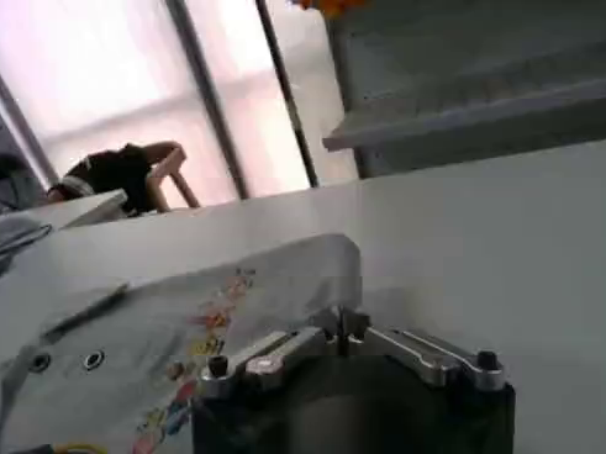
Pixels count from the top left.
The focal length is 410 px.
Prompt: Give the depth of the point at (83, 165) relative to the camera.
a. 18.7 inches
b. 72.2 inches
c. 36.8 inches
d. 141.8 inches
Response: b

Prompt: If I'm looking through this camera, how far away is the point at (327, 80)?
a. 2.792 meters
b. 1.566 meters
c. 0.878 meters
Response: b

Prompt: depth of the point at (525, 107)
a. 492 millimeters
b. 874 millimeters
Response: b

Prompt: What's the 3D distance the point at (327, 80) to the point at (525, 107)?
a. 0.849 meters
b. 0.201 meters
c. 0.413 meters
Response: a

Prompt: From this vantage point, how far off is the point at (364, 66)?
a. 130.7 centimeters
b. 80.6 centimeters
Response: a

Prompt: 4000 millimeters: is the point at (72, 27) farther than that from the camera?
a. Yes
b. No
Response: b

